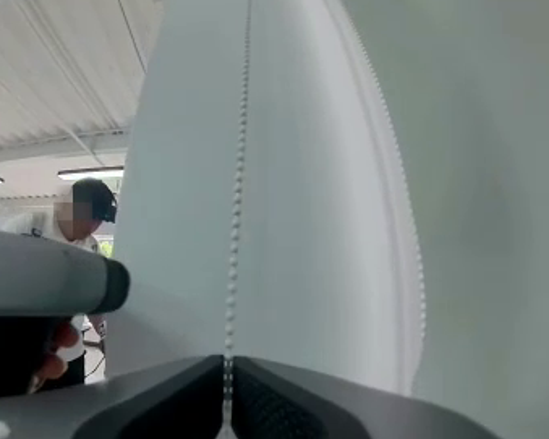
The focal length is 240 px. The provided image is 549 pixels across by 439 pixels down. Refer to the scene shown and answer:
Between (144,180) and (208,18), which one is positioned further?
(208,18)

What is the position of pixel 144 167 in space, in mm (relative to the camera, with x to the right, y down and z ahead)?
(-90, -38, 156)

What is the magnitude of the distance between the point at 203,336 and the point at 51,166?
3.94 metres

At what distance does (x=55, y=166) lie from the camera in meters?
2.54

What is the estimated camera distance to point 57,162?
246.9 centimetres

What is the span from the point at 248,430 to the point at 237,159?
0.16 metres

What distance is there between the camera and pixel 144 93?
0.17 m

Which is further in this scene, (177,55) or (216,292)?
(177,55)

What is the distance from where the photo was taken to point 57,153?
2.29 m

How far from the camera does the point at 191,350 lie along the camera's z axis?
127 millimetres

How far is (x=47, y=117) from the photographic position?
193.7cm

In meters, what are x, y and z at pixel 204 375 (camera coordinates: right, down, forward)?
(-0.025, 0.060, 0.080)

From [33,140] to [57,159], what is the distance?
46.3 centimetres

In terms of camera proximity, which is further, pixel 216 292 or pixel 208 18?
pixel 208 18

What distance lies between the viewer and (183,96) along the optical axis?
0.18m

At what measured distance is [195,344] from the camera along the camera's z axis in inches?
5.07

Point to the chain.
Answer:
[237, 204]

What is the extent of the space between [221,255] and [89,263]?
0.08m
